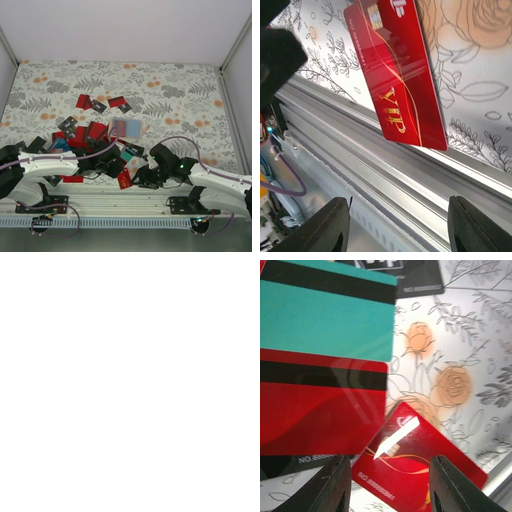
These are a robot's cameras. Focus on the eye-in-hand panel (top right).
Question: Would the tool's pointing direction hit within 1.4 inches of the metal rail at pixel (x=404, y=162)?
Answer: yes

